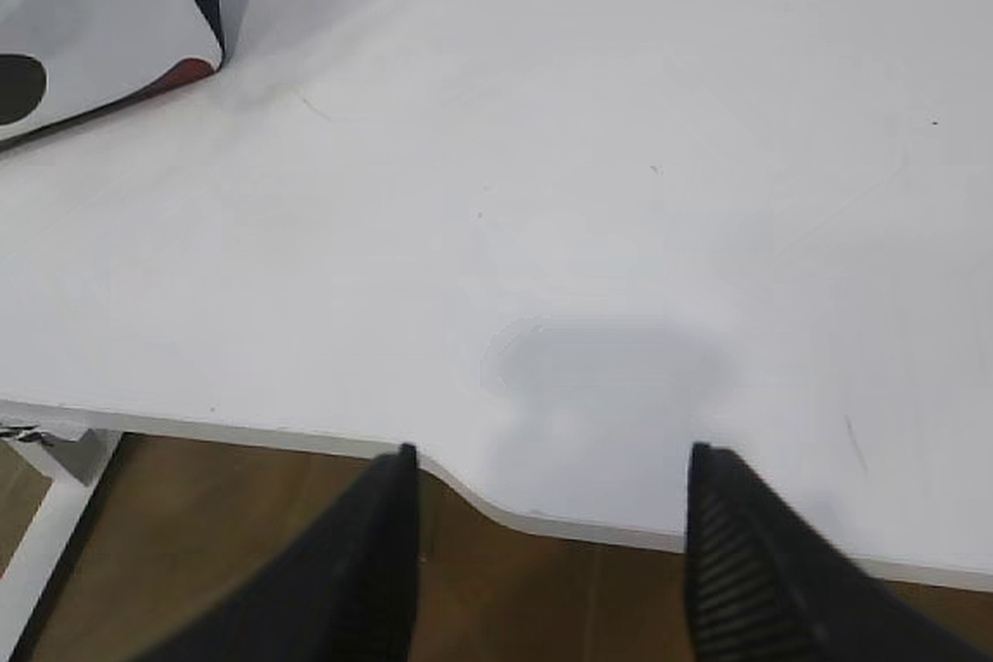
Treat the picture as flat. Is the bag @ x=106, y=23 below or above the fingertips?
above
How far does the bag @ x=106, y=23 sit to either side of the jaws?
left: 0.225 meters
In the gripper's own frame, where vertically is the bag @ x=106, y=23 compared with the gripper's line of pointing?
up: 0.033 meters
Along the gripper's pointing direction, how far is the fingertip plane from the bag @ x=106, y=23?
roughly 0.382 meters
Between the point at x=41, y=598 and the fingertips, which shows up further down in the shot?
the point at x=41, y=598
